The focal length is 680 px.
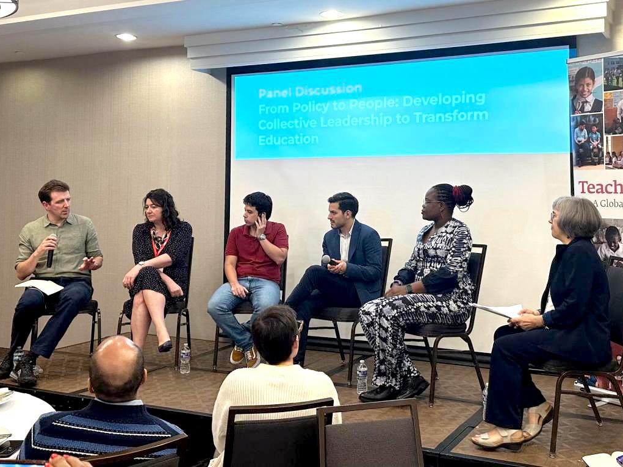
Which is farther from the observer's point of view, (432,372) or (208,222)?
(208,222)

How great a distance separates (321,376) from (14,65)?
5675mm

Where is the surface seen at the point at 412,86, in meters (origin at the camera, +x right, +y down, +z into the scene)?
(0.74, -1.08, 5.02)

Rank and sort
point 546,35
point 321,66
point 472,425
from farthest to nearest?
point 321,66 → point 546,35 → point 472,425

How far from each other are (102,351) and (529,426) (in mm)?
2088

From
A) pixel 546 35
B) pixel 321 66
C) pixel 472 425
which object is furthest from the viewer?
pixel 321 66

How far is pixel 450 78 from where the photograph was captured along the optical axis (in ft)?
16.0

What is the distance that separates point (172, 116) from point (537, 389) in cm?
394

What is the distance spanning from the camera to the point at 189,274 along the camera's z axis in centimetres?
493

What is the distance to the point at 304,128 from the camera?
5.38m

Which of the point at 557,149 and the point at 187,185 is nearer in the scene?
the point at 557,149

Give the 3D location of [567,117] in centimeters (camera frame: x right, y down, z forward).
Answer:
(169, -77, 452)

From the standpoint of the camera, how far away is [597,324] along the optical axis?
3.02 m

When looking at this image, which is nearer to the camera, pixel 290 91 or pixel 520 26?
pixel 520 26

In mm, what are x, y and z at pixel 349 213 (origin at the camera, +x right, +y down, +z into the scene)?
(254, -131, 4517)

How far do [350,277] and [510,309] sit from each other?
123 cm

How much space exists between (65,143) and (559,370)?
4951mm

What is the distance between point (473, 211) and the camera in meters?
4.80

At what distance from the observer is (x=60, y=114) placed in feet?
20.9

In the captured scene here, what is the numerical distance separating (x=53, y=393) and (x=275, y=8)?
114 inches

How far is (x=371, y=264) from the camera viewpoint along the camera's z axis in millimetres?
4383

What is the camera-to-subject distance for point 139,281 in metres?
4.54

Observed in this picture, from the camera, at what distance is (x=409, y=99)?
502 cm
